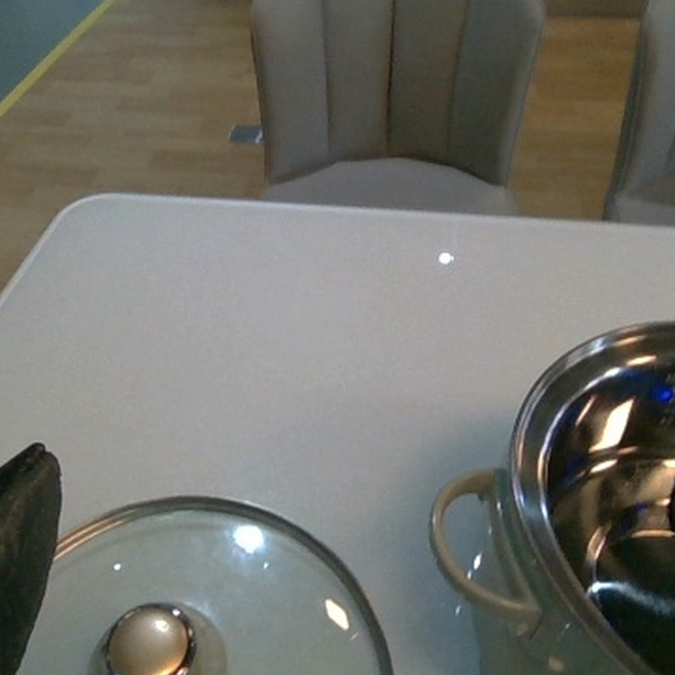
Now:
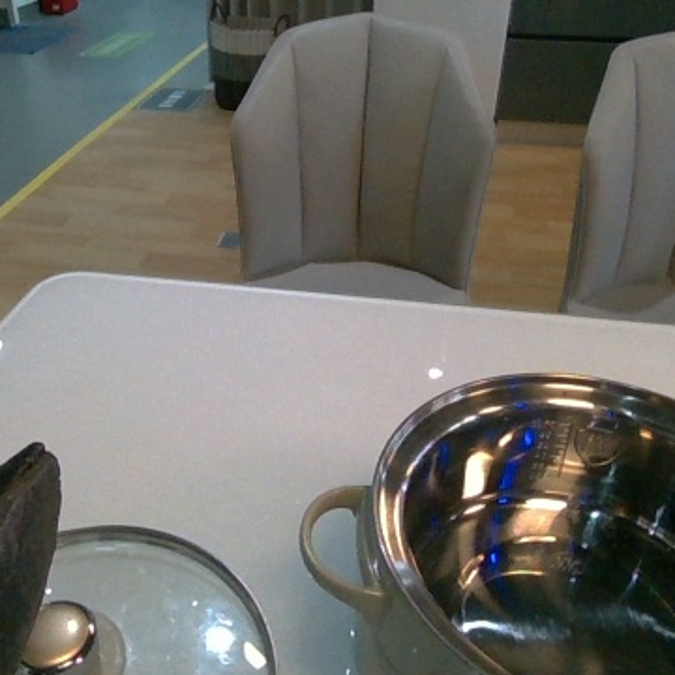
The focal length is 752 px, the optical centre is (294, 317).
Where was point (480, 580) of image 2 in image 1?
[608, 543]
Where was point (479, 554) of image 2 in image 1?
[608, 518]
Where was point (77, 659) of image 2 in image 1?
[180, 672]
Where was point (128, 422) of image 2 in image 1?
[182, 368]
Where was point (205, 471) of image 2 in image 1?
[274, 423]
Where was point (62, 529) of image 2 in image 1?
[128, 497]
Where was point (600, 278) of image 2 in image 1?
[651, 168]
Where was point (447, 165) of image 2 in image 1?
[487, 50]
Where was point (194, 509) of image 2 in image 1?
[268, 468]
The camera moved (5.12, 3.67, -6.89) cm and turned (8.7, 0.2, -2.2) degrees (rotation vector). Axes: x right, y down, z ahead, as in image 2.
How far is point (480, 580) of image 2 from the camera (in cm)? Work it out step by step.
Match in image 1: (608, 543)
Lens distortion: small
Corrected for the turn = (608, 543) rotated by (-8.7, -0.2, 2.2) degrees = (612, 687)
Parallax in x = 612 - 480 = 132 px
Pixels from centre = 612 - 294 = 318 px
Depth = (focal length × move right - pixels from centre × move ahead) / parallax = (752 × 5.12 - 318 × (-6.89)) / 132 = (3850.24 - (-2191.02)) / 132 = 6041.26 / 132 = 45.8 cm
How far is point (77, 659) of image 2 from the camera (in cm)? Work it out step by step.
Match in image 1: (180, 672)
Lens distortion: small
Corrected for the turn = (180, 672) rotated by (-8.7, -0.2, 2.2) degrees = (150, 819)
Parallax in y = 819 - 659 = 160 px
Pixels from centre = 819 - 317 = 502 px
Depth = (focal length × move down - pixels from centre × move ahead) / parallax = (752 × 3.67 - 502 × (-6.89)) / 160 = (2759.84 - (-3458.78)) / 160 = 6218.62 / 160 = 38.9 cm
